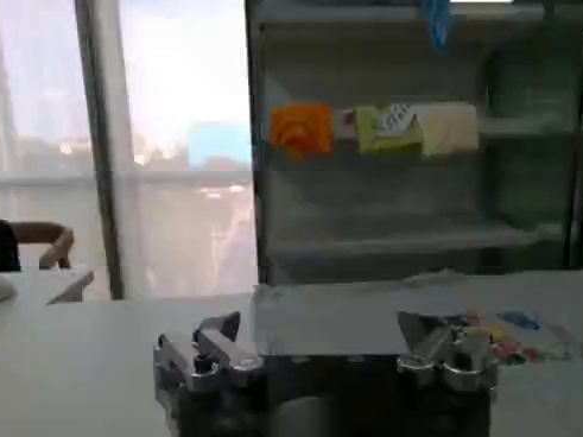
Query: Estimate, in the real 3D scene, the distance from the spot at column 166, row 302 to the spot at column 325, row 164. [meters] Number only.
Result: 1.05
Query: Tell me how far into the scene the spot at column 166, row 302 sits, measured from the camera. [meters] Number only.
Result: 0.65
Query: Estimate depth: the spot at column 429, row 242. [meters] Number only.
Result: 1.24
